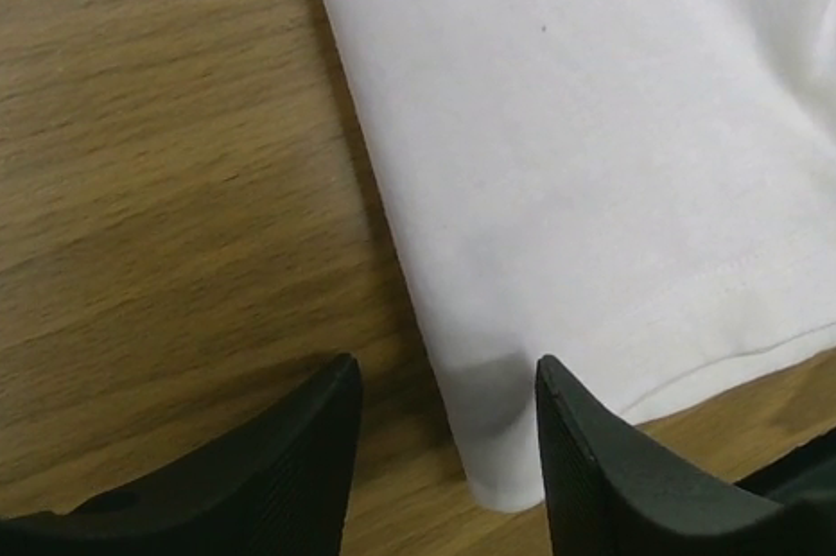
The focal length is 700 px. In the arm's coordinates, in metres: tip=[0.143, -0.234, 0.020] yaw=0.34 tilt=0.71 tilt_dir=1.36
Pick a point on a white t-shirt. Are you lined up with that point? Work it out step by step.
White t-shirt: pixel (612, 115)
Spot straight below the gripper: (436, 365)
Gap right in the image: about 0.043 m
Gap up in the image: about 0.052 m
Image right, in the arm's axes = (cos(yaw), sin(yaw)) = (cos(0.34), sin(0.34)) = (0.943, 0.333)
Image up, in the arm's axes = (-sin(yaw), cos(yaw)) = (-0.333, 0.943)
Move = gap right * image right + gap up * image up = 0.043 * (0.943, 0.333) + 0.052 * (-0.333, 0.943) = (0.023, 0.063) m
New position = tip + move = (0.143, -0.234) + (0.023, 0.063) = (0.166, -0.171) m
Length of the move = sqrt(0.023^2 + 0.063^2) = 0.067 m
Lined up (within 0.02 m)? 0.067 >= 0.02, so no
